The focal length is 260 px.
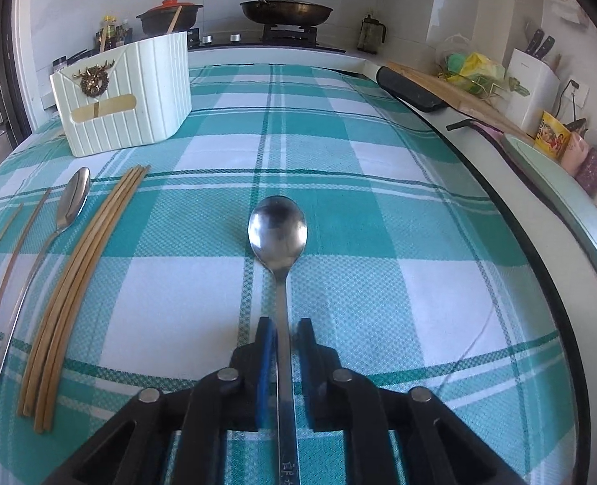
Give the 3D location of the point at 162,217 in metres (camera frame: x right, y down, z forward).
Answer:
(-0.100, -0.020, 0.170)

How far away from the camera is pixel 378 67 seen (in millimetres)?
493

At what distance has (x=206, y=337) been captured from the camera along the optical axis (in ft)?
0.387

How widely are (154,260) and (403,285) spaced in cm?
15.9

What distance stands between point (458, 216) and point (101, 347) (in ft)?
0.965

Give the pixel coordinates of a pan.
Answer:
(288, 10)

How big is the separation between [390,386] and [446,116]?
0.370 meters

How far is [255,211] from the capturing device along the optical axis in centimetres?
15.0

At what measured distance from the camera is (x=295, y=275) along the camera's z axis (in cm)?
14.9

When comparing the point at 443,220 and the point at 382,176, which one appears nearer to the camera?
the point at 443,220

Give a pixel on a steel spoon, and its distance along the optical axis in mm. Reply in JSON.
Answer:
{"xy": [277, 228], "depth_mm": 147}

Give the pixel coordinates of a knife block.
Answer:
[532, 79]

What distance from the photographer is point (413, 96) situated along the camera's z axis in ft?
1.234

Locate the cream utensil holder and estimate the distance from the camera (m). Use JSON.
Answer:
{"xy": [129, 96], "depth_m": 0.193}

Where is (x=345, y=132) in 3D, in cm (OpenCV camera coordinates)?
(5.9, -13.7, 29.4)

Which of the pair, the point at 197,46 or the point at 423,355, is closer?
the point at 423,355

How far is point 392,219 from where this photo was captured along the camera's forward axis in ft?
0.631

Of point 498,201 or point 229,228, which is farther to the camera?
point 498,201

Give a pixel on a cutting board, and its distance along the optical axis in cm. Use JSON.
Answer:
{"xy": [447, 88], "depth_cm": 34.5}

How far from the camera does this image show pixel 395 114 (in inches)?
15.18

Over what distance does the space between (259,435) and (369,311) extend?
0.288ft

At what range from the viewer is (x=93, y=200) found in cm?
17.6

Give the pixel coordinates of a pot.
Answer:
(168, 15)
